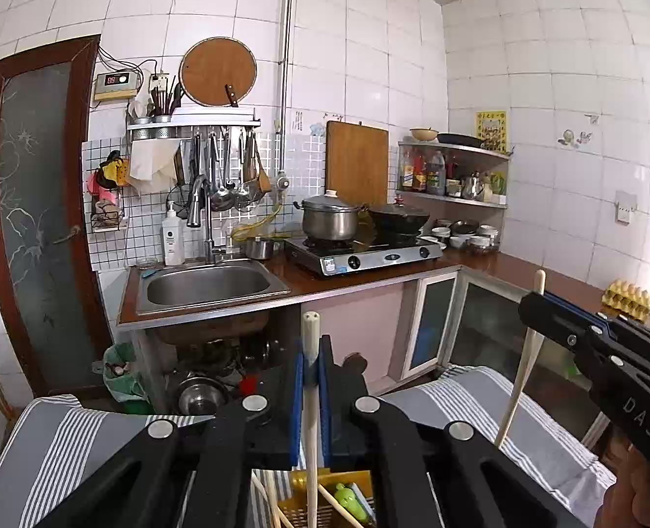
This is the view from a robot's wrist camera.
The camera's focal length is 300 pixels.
How far would I have to move to get from the gas stove at (364, 254) to the pot at (330, 217) in a straight line? (Unit: meters) -> 0.20 m
How much distance separates the camera from the steel sink at (207, 286)? (Unit: meters) -> 1.09 m
Which of these two is further from the camera: the surface at (499, 183), the pot at (330, 217)? -> the surface at (499, 183)
From the steel sink at (207, 286), how far is the surface at (239, 456)? (Unit: meters) -> 1.12 m
How far from the camera would you say the gas stove at (364, 254) is? (Unit: meters) -> 1.22 m
How much deeper does the surface at (84, 450) sit in the image than the surface at (239, 456)? (Unit: meters) -> 0.24 m
Is it more than 2 m from the camera to the surface at (248, 128)? True or false? -> false
